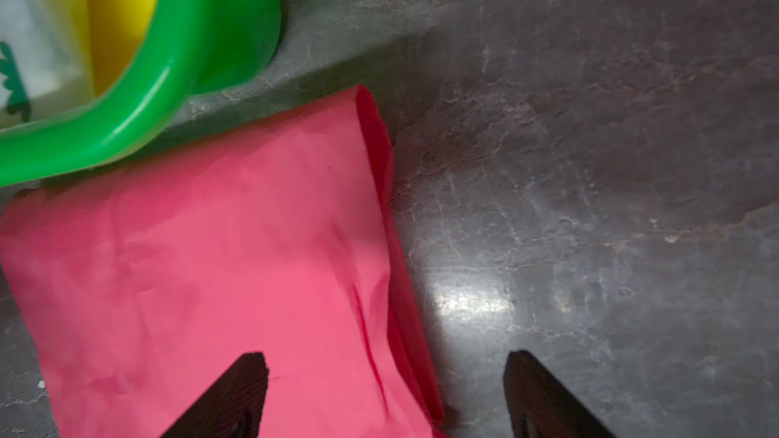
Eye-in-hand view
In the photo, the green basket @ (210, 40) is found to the left of the gripper.
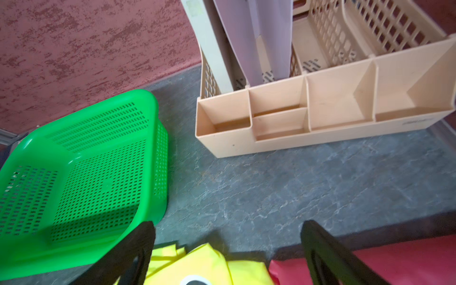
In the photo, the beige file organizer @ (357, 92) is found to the right of the gripper.
